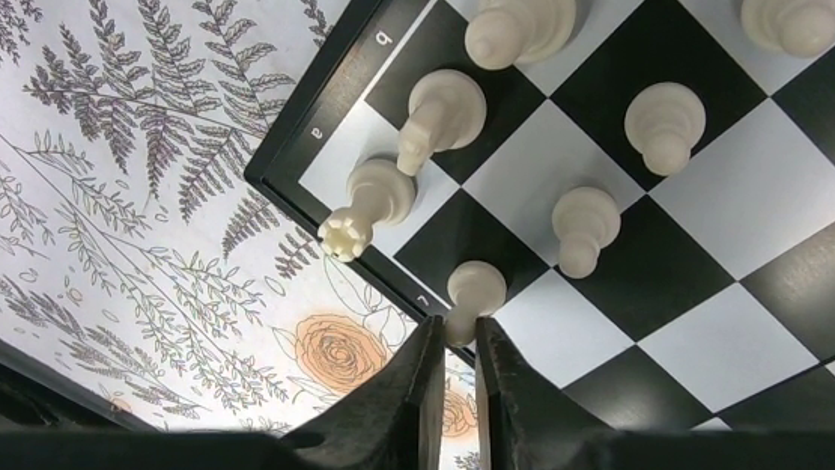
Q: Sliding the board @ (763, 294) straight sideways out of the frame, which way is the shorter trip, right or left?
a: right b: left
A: a: right
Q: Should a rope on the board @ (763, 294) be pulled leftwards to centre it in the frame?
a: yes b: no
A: a: yes
